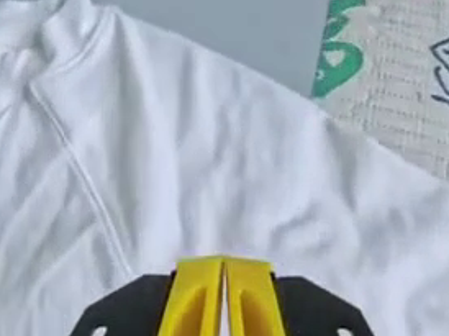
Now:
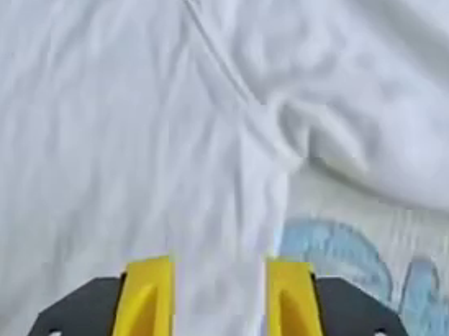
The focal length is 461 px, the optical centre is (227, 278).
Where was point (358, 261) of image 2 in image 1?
out of view
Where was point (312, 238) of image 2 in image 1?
out of view
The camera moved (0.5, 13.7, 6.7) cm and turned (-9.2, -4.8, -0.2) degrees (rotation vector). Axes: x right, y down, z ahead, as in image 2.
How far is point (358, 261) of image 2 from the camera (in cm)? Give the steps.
In image 1: out of view, so can't triangulate
Depth ≈ 26.7 cm
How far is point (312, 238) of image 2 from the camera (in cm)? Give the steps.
In image 1: out of view, so can't triangulate
Depth ≈ 27.2 cm
